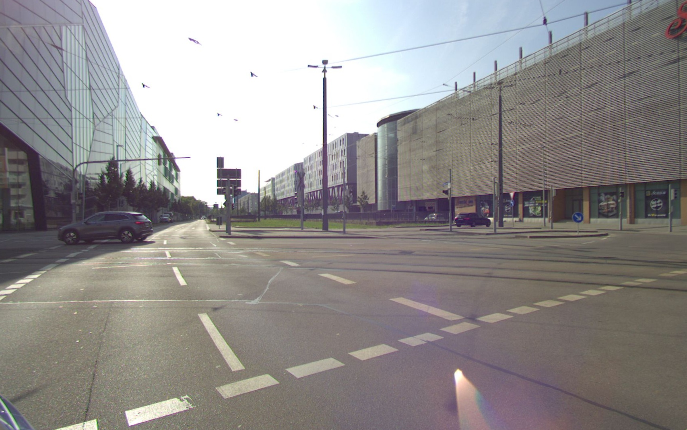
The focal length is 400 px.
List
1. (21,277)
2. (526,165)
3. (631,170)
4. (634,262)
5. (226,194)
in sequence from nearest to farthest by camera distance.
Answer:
(21,277)
(634,262)
(226,194)
(631,170)
(526,165)

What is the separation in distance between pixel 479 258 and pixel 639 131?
4355cm

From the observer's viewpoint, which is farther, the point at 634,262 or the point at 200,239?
the point at 200,239

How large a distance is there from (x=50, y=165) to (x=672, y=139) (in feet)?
194

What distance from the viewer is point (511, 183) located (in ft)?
202

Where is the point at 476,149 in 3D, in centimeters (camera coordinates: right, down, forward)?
(2249, -1078, 6905)

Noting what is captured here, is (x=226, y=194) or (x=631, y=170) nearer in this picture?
(x=226, y=194)

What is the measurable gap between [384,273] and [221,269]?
4176 millimetres

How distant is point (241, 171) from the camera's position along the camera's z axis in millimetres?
33898

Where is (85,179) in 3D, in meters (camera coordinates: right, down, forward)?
(-24.52, -3.25, 37.11)

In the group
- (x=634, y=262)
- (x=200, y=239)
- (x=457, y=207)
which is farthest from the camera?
(x=457, y=207)

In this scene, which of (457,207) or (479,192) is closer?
(479,192)

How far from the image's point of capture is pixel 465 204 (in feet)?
238

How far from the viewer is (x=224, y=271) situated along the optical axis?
9.72 meters

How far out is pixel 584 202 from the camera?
5067cm

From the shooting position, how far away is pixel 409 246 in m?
17.1

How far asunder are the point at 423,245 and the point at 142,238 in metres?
13.7

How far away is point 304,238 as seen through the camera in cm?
2283

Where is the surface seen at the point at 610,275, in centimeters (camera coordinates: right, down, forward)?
(559, 123, 868)

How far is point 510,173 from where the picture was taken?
202 feet

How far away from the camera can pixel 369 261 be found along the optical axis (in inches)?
463

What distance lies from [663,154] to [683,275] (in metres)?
42.1

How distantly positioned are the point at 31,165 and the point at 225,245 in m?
25.3
